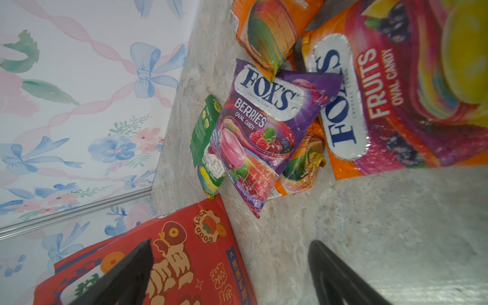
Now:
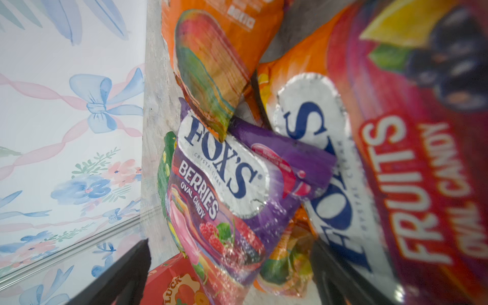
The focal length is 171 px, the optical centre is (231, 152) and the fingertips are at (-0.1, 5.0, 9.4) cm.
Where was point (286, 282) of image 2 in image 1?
[301, 179]
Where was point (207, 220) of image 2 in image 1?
[256, 129]
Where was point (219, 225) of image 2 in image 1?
[266, 130]
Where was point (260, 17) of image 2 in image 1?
[311, 3]
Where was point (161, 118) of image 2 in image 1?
[201, 86]
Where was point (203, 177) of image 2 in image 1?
[253, 107]
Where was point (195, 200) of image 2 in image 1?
[246, 122]
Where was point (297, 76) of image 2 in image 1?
[328, 36]
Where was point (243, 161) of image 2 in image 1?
[287, 89]
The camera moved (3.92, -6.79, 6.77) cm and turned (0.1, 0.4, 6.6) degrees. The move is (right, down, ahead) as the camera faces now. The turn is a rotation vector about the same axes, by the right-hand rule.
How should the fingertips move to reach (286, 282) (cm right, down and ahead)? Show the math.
Same point in image 1: (301, 179)
Lens distortion: small
Without the rotation = (301, 179) rotated by (-0.1, -0.4, -6.6) degrees = (302, 171)
Parallax in y = 171 - 282 = -111 px
Pixels from centre = 171 - 152 = 19 px
Depth = (focal length × move down - pixels from centre × move ahead) / parallax = (171 × (-6.79) - 19 × 6.77) / (-111) = (-1161.09 - 128.63) / (-111) = -1289.72 / (-111) = 11.6 cm
Right of the camera ≈ 3.8 cm
Down from the camera ≈ 8.3 cm
From the fingertips = (right, down, depth) - fingertips = (3.8, 8.3, 11.6) - (-0.1, 5.0, 9.4) = (3.9, 3.3, 2.2) cm
Would the fingertips close on that exact spot? no
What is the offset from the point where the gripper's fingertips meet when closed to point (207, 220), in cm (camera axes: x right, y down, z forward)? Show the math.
Same point in image 1: (256, 129)
Lens distortion: small
Without the rotation = (256, 129) rotated by (-0.1, -0.4, -6.6) degrees = (252, 127)
Parallax in y = 127 - 220 = -93 px
Pixels from centre = 127 - 152 = -25 px
Depth = (focal length × move down - pixels from centre × move ahead) / parallax = (171 × (-6.79) - (-25) × 6.77) / (-93) = (-1161.09 - (-169.25)) / (-93) = -991.84 / (-93) = 10.7 cm
Right of the camera ≈ -1.5 cm
Down from the camera ≈ 4.0 cm
From the fingertips = (right, down, depth) - fingertips = (-1.5, 4.0, 10.7) - (-0.1, 5.0, 9.4) = (-1.4, -1.0, 1.3) cm
Would the fingertips close on that exact spot? no
